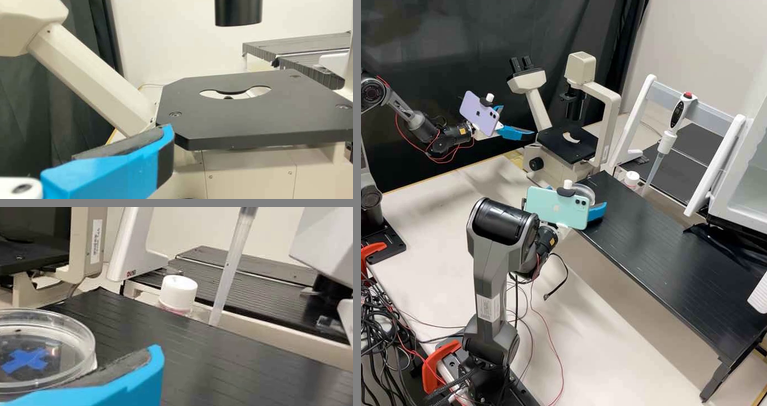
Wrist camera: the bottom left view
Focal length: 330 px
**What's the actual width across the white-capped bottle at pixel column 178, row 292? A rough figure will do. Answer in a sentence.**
The real-world width of the white-capped bottle at pixel column 178, row 292 is close to 4 centimetres.

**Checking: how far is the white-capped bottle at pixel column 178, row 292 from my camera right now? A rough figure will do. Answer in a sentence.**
From the viewpoint of this photo, the white-capped bottle at pixel column 178, row 292 is 34 centimetres away.

